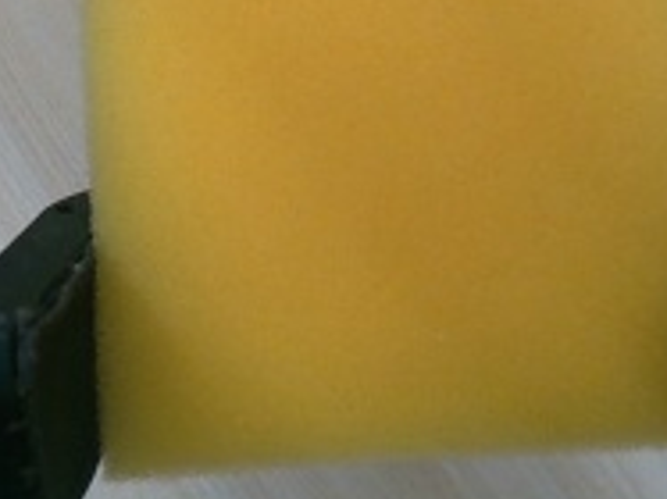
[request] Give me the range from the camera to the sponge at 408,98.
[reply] Around 7.8 cm.
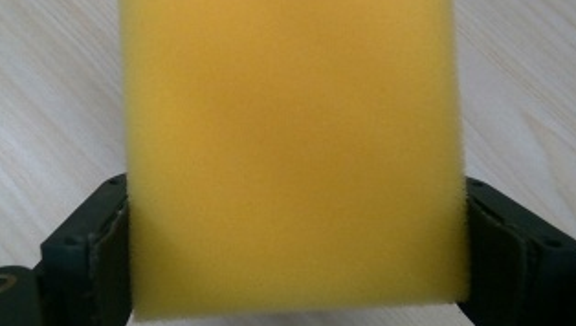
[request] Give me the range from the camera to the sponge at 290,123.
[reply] Around 8.0 cm.
